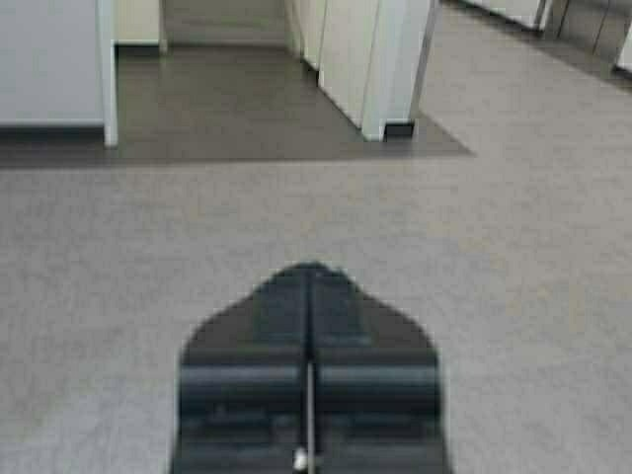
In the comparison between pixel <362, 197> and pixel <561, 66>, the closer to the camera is pixel <362, 197>.
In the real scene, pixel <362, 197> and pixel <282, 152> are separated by 0.53 meters, point to point.
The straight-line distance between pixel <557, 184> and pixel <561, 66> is 2.56 meters.
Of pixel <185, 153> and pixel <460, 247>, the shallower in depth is pixel <460, 247>.
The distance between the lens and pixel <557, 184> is 3.06 meters.
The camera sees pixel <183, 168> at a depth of 2.76 meters.
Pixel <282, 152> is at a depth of 3.02 meters.
